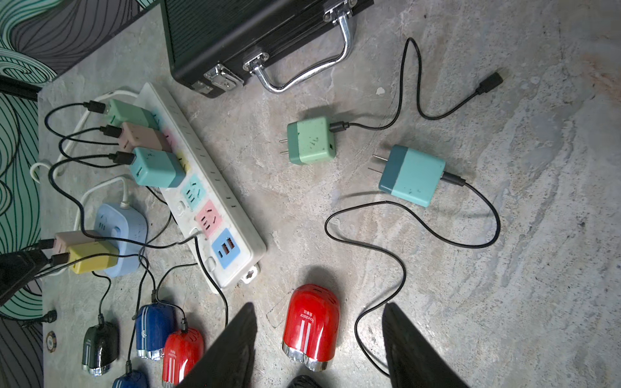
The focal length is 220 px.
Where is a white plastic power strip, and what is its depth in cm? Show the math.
Position in the image: (203, 204)
Edge pixels: (166, 202), (218, 170)
Size in the image = √((218 − 166)² + (202 − 170)²) = 61 px
True size ≈ 8.2 cm
Depth = focal length × true size ÷ size in the image = 220 × 8.2 ÷ 61 = 29.6 cm
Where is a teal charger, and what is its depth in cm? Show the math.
Position in the image: (156, 168)
Edge pixels: (154, 186), (160, 150)
Size in the image = √((160 − 154)² + (186 − 150)²) = 36 px
True size ≈ 4.4 cm
Depth = focal length × true size ÷ size in the image = 220 × 4.4 ÷ 36 = 26.9 cm
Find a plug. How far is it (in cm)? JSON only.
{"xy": [412, 170], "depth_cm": 18.9}
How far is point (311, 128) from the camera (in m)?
0.227
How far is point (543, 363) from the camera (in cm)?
17.4
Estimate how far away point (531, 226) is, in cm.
18.0
